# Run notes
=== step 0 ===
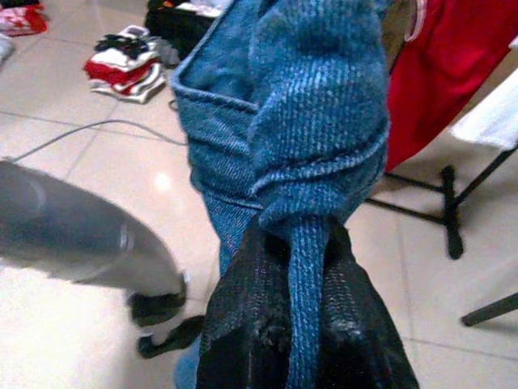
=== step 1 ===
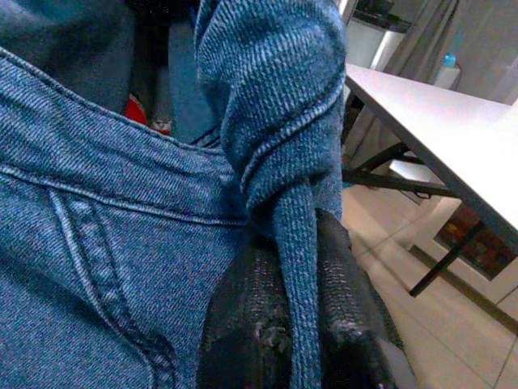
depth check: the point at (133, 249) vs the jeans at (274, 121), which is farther the point at (133, 249)
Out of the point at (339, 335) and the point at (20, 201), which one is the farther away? the point at (20, 201)
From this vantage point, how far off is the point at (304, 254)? 6.4 cm
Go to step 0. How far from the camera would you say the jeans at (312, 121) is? 6.5 cm
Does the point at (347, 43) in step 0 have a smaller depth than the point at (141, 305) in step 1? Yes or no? yes
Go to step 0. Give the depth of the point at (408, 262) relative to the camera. 95.7 cm
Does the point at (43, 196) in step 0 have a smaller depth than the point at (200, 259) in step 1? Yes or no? no
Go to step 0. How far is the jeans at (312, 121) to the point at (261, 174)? 1.5 cm
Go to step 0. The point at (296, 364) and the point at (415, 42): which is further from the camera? the point at (415, 42)
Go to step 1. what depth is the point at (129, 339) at 9.0 cm
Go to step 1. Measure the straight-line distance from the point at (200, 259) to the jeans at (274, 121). 5.2 cm
